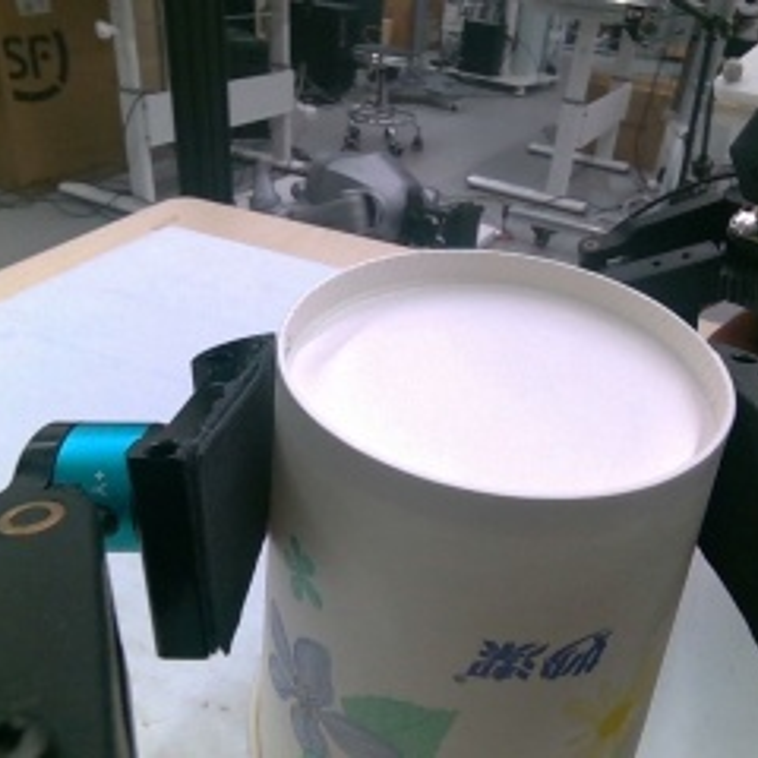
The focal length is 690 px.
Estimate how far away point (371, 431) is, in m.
0.081
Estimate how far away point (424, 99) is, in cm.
411.3
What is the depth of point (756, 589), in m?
0.084
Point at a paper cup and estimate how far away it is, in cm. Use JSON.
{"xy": [506, 402], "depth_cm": 8.8}
